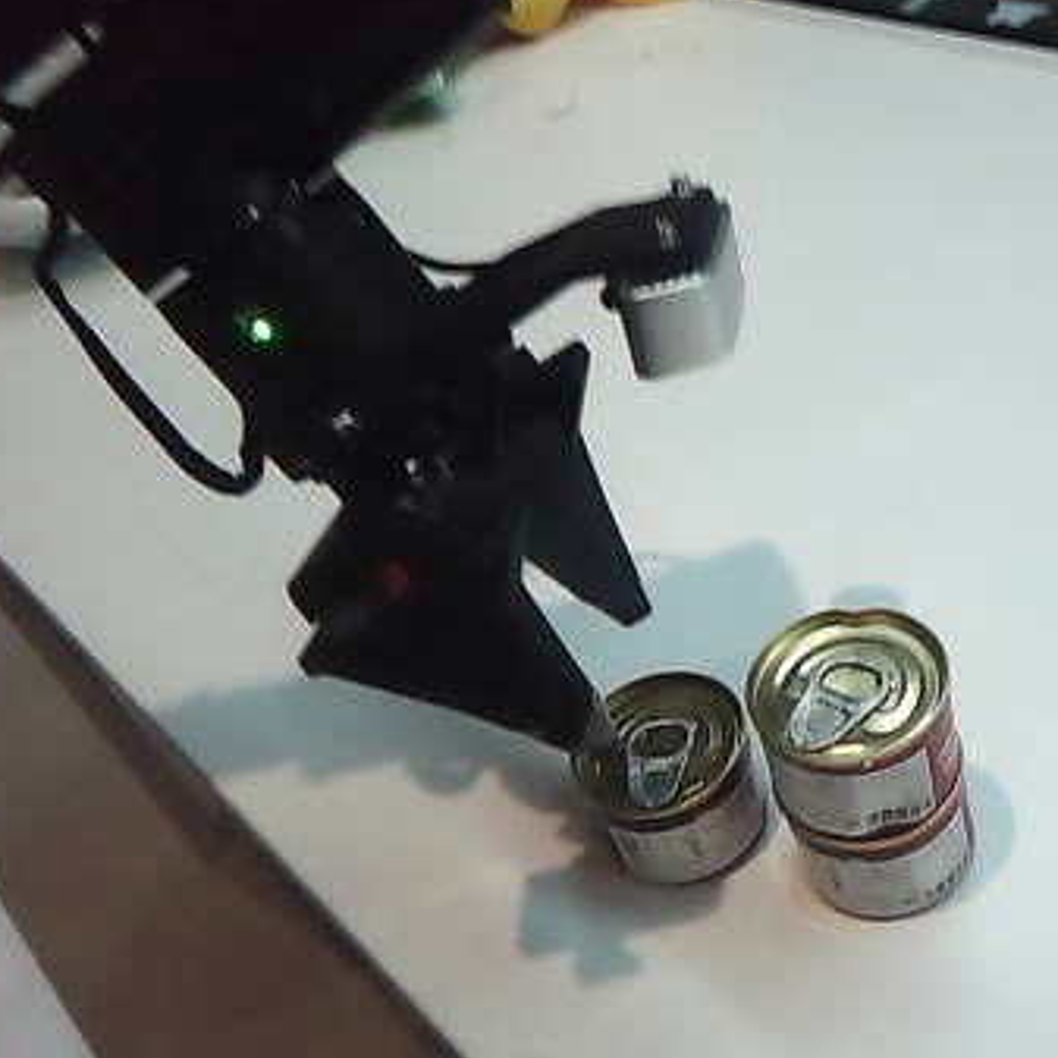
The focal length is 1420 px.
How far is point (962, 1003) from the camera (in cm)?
37.8
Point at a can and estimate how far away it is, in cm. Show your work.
Position in the image: (679, 792)
Opposite edges: (628, 683), (721, 868)
Apparent size = sqrt((721 - 628)**2 + (868 - 683)**2) = 207 px
True size ~ 6.3 cm
Distance from the camera = focal length * true size / apparent size = 1420 * 6.3 / 207 = 43.2 cm
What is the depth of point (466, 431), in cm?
34.8
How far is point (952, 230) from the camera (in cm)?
66.0
